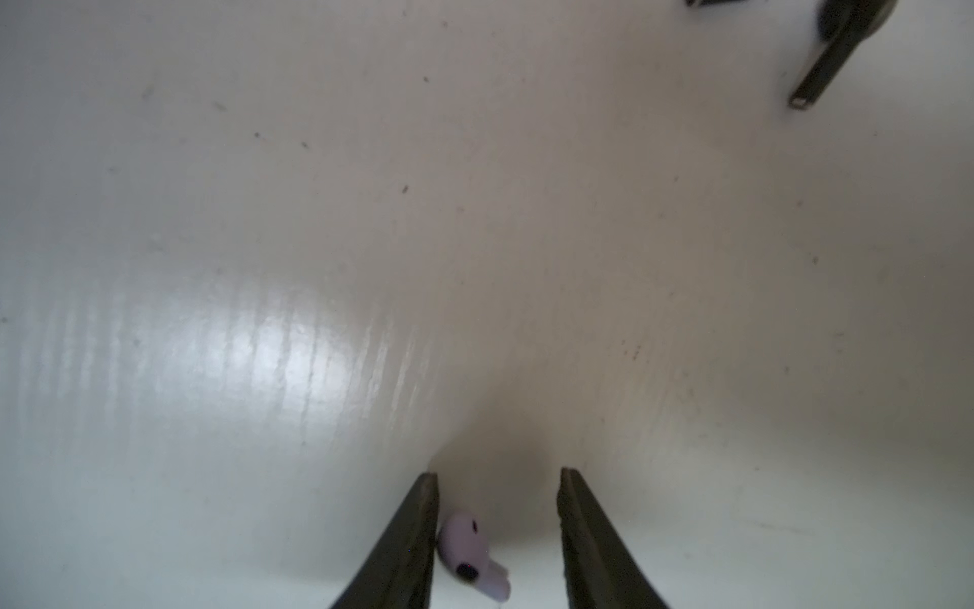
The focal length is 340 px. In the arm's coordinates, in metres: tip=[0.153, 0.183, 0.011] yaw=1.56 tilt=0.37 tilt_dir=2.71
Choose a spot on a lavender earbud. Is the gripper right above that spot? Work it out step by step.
Lavender earbud: at (461, 544)
Going straight down, the gripper lands at: (491, 474)
Gap right in the image ≈ -0.009 m
Gap up in the image ≈ -0.014 m
Image right, in the arm's axes = (cos(yaw), sin(yaw)) = (cos(1.56), sin(1.56)) = (0.011, 1.000)
Image up, in the arm's axes = (-sin(yaw), cos(yaw)) = (-1.000, 0.011)
Move = gap right * image right + gap up * image up = -0.009 * (0.011, 1.000) + (-0.014) * (-1.000, 0.011) = (0.014, -0.009) m
New position = tip + move = (0.153, 0.183) + (0.014, -0.009) = (0.167, 0.174) m
Distance to move = sqrt(0.014^2 + (-0.009)^2) = 0.017 m
Lined up (within 0.02 m)? 0.017 < 0.02, so yes
